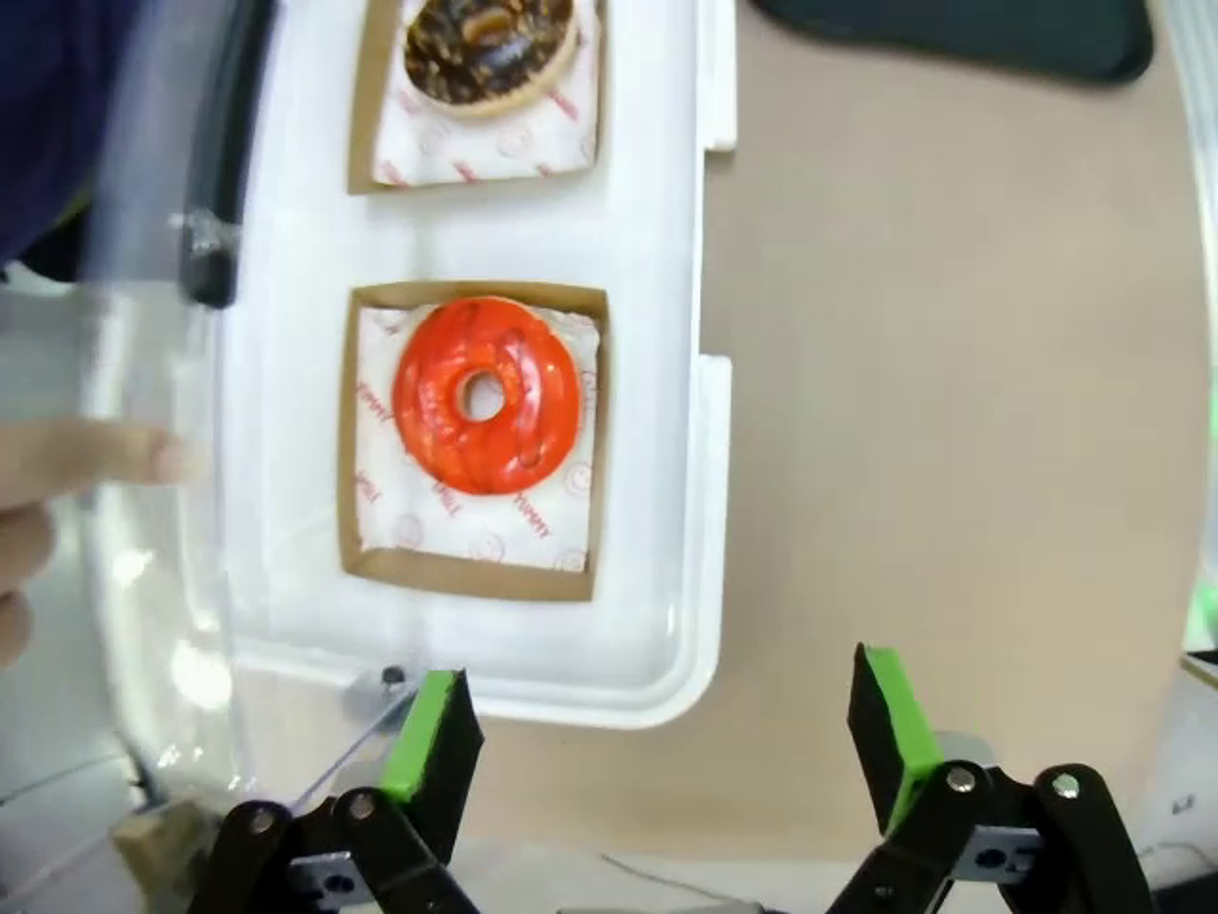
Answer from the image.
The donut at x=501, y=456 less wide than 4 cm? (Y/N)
N
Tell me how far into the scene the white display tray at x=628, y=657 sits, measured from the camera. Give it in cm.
About 33.3 cm from the camera.
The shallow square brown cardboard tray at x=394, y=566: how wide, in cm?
I'd say 13.4 cm.
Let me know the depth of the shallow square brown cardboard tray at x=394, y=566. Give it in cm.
About 33.6 cm from the camera.
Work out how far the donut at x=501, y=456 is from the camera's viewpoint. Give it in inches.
12.1 in.
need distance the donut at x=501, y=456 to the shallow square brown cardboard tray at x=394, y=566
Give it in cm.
Roughly 8.7 cm.
